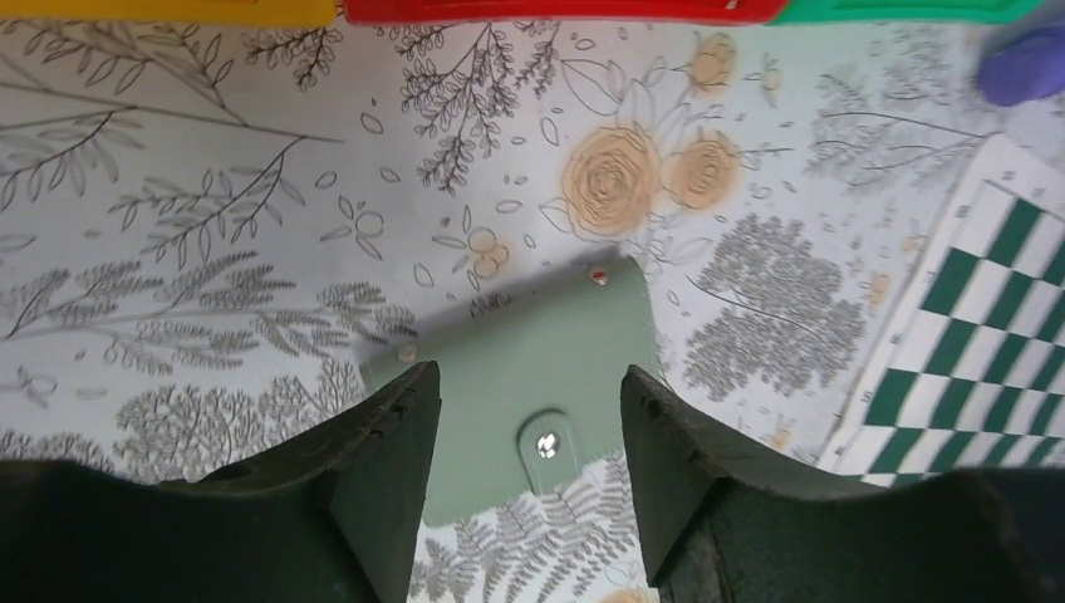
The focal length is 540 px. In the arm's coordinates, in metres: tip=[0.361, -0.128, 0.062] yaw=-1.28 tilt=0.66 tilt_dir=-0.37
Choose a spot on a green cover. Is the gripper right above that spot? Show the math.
Green cover: at (534, 361)
Where the gripper would land: (476, 321)
Error right in the picture ≈ 0.019 m
Error up in the picture ≈ -0.016 m
Picture right, in the arm's axes = (cos(yaw), sin(yaw)) = (cos(-1.28), sin(-1.28)) = (0.287, -0.958)
Picture up, in the arm's axes = (-sin(yaw), cos(yaw)) = (0.958, 0.287)
Move = error right × picture right + error up × picture up = 0.019 × (0.287, -0.958) + (-0.016) × (0.958, 0.287) = (-0.010, -0.023) m
Target = tip + move = (0.361, -0.128) + (-0.010, -0.023) = (0.351, -0.151) m
Length of the move = √((-0.010)² + (-0.023)²) = 0.025 m
Lined up (within 0.02 m)? 0.025 ≥ 0.02, so no
